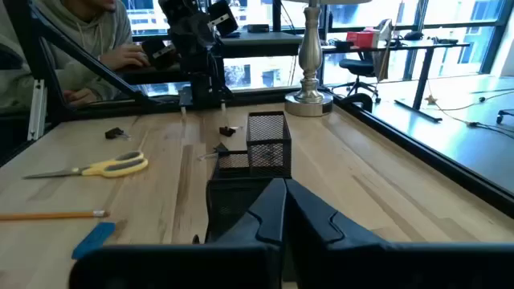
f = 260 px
### If the gripper visits the blue eraser and then comes home, is the homeward part of the trip rightward as seen from the wrist camera?
Yes

### Is it false that the blue eraser sits right of the photo's centre?
Yes

